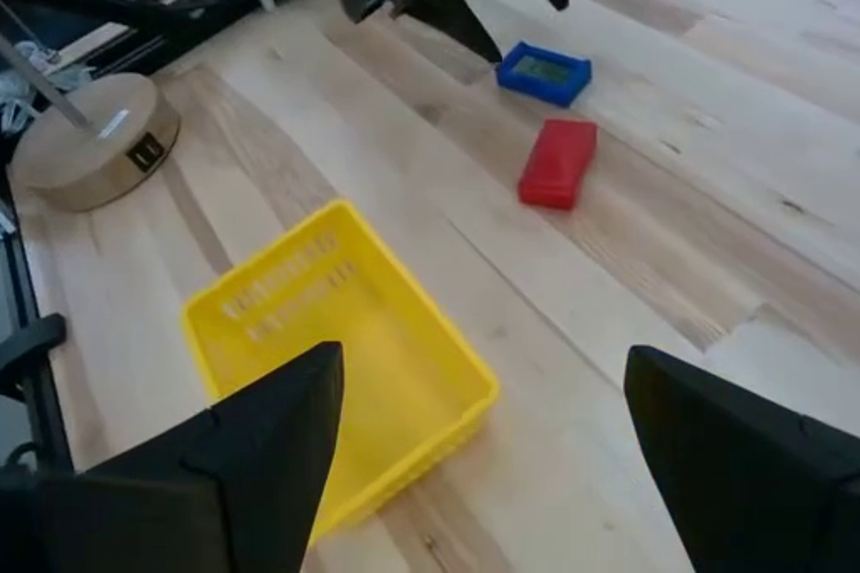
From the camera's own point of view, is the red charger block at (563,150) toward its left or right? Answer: Right
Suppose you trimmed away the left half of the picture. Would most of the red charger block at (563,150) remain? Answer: Yes
